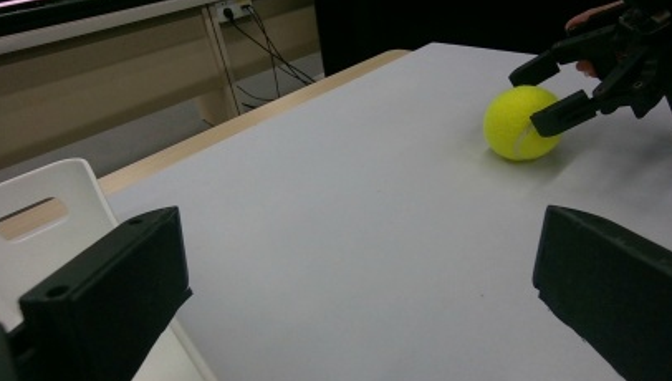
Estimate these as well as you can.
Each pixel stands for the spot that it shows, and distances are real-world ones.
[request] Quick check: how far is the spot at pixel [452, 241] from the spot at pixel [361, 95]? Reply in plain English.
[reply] Around 12.5in, point to point.
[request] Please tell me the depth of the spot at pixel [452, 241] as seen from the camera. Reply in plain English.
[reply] I'd estimate 10.7in.
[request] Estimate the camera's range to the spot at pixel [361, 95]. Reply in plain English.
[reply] 20.8in or so.
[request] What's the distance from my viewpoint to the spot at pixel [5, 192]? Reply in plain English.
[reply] Around 9.5in.
